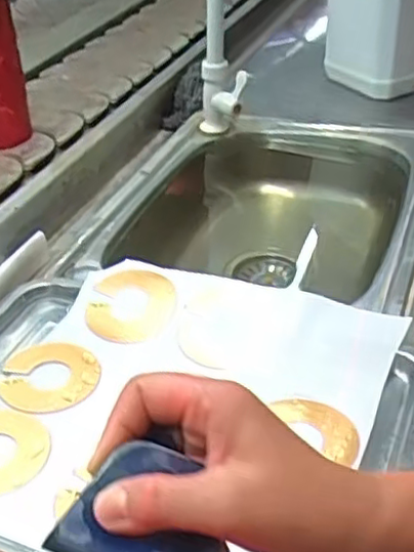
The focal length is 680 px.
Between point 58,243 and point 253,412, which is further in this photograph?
point 58,243

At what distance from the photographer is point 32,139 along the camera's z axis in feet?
3.064

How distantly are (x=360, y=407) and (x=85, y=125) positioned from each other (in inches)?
24.12

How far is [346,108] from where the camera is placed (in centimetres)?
111.2

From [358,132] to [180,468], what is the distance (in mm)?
717

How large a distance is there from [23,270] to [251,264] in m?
0.268

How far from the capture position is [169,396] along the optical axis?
293mm

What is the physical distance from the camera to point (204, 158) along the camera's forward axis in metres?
0.977

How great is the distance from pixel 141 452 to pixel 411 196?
580 mm

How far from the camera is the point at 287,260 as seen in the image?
799mm

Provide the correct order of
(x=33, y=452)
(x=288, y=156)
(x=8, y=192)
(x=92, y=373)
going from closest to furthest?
(x=33, y=452) → (x=92, y=373) → (x=8, y=192) → (x=288, y=156)

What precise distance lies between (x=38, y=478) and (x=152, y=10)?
3.899 feet

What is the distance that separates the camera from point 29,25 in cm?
141.5

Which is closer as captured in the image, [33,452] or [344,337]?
[33,452]

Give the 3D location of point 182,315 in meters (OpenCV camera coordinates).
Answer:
(-0.021, 0.035, 0.596)

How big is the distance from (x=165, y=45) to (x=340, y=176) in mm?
452

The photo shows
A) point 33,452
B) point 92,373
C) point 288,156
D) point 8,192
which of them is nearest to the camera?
point 33,452

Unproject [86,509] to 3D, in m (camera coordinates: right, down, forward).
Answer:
(-0.051, 0.100, 0.280)

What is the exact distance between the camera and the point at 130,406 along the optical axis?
295mm

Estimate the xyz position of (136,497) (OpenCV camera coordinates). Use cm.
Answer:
(-2.9, 9.0, 27.0)

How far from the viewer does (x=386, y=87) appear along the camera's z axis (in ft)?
3.380

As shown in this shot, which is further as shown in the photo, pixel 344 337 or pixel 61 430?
pixel 344 337

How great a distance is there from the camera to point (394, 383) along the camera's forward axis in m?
0.522
